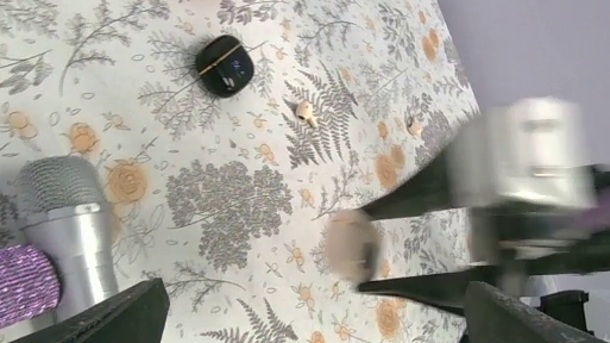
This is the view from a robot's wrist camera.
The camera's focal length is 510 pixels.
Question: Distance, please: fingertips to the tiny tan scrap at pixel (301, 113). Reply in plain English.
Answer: Measured at the fingertips, my distance to the tiny tan scrap at pixel (301, 113) is 37.1 cm.

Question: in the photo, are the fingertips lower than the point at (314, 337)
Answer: No.

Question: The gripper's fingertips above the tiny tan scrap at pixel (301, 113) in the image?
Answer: No.

